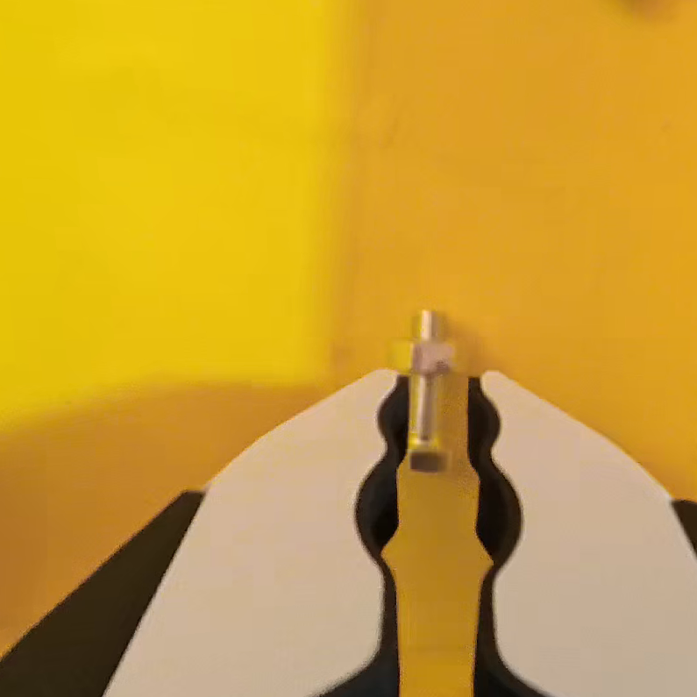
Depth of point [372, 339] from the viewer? 17.5 centimetres
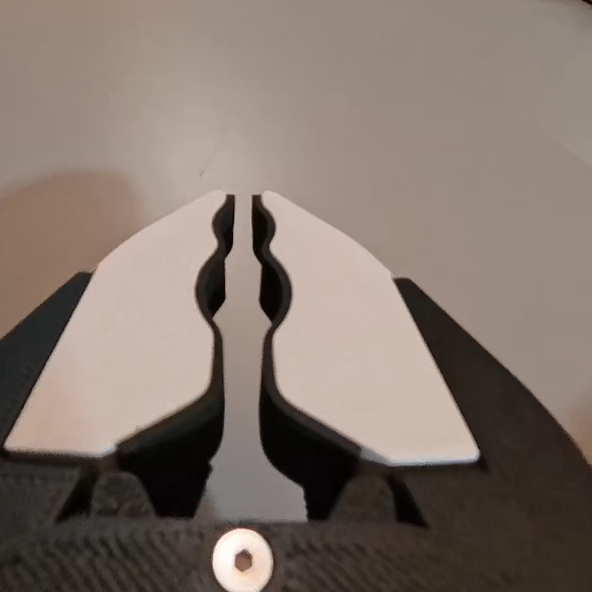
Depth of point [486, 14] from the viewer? 35.5 centimetres
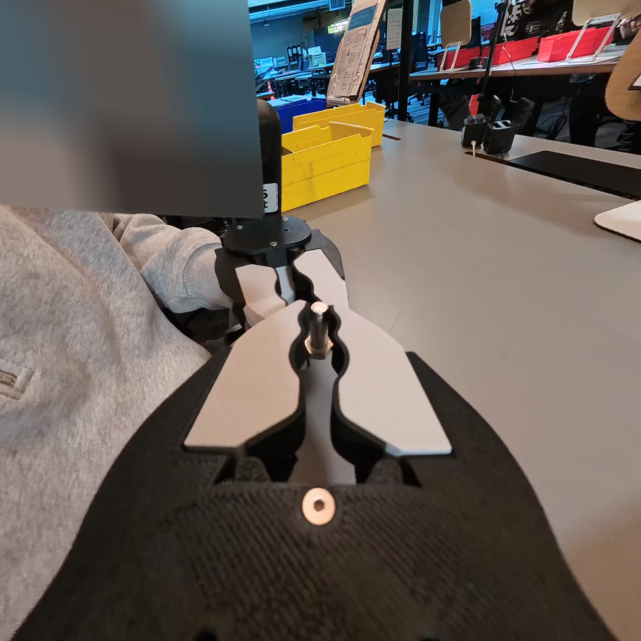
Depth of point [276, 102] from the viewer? 154.3 centimetres
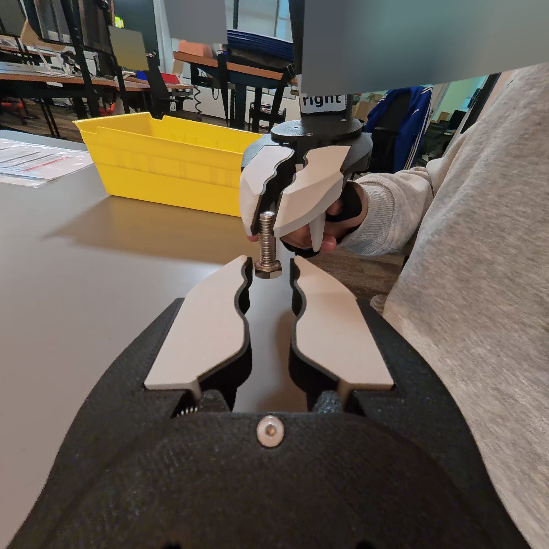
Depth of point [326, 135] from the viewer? 17.1 centimetres
